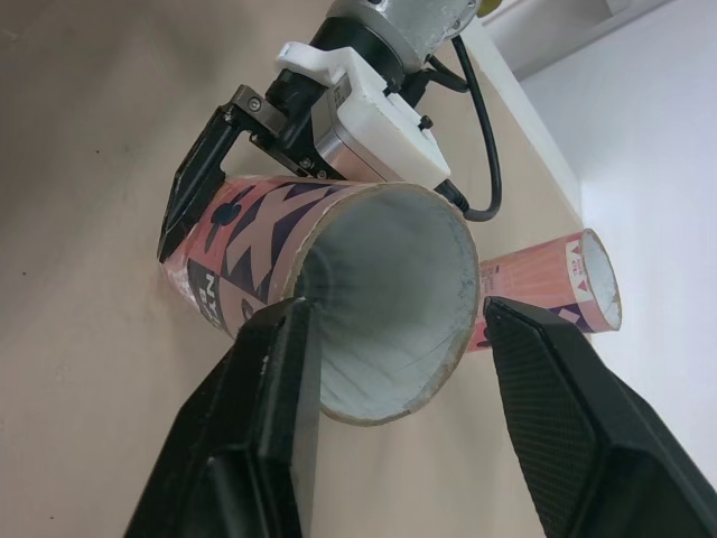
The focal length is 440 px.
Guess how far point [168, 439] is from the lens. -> 63 mm
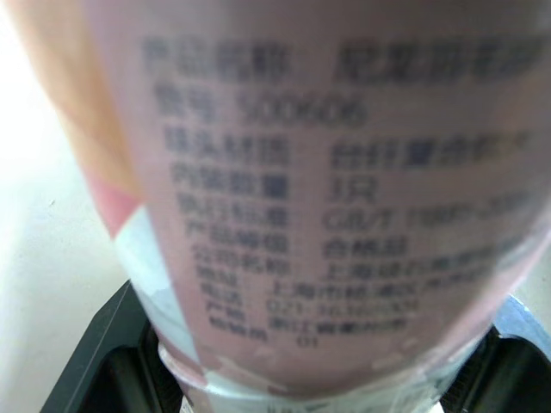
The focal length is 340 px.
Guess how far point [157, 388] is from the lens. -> 65 mm
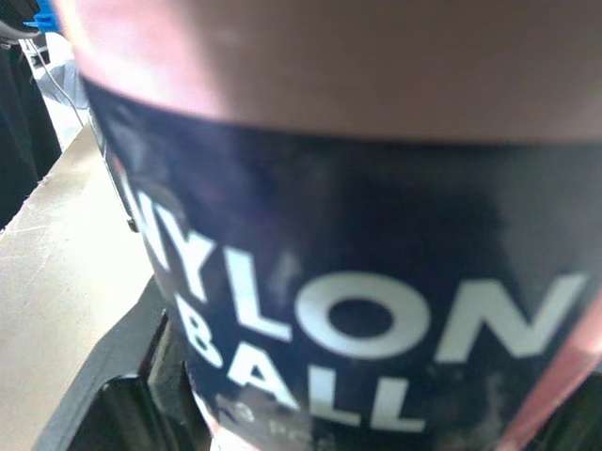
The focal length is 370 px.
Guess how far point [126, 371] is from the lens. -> 57 mm
